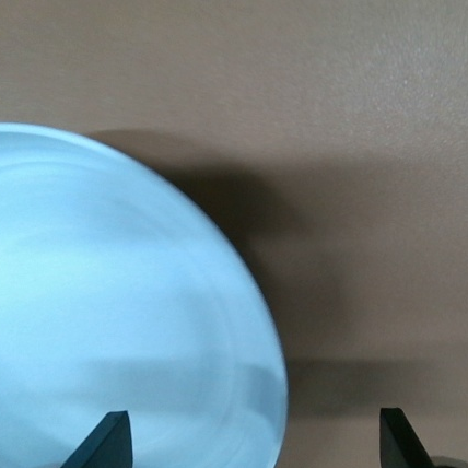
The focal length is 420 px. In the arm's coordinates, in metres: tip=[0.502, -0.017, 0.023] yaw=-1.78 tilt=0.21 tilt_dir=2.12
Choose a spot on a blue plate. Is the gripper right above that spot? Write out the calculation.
Blue plate: at (90, 295)
Spot straight below the gripper: (261, 403)
Offset right in the picture ≈ -0.079 m
Offset up in the picture ≈ 0.038 m
Picture right, in the arm's axes = (cos(yaw), sin(yaw)) = (cos(-1.78), sin(-1.78)) = (-0.208, -0.978)
Picture up, in the arm's axes = (-sin(yaw), cos(yaw)) = (0.978, -0.208)
Move = offset right × picture right + offset up × picture up = -0.079 × (-0.208, -0.978) + 0.038 × (0.978, -0.208) = (0.054, 0.069) m
New position = tip + move = (0.502, -0.017) + (0.054, 0.069) = (0.556, 0.052) m
Distance to move = √(0.054² + 0.069²) = 0.088 m
Lined up (within 0.02 m)? 0.088 ≥ 0.02, so no
